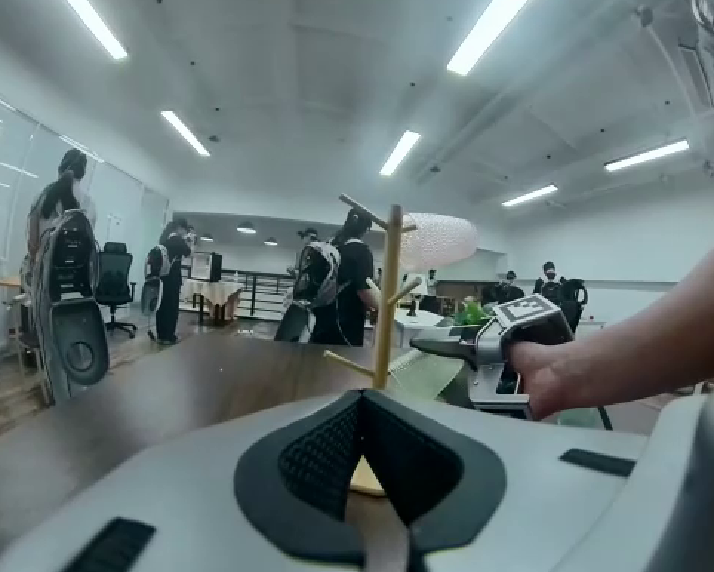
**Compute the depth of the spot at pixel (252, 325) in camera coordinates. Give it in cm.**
~391 centimetres

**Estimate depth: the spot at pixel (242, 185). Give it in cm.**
~419 centimetres

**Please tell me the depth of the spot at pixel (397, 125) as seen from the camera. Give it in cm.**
~324 centimetres

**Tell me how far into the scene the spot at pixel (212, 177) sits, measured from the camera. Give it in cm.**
~400 centimetres

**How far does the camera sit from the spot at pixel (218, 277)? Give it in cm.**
~344 centimetres

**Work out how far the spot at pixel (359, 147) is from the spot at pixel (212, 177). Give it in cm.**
~315 centimetres

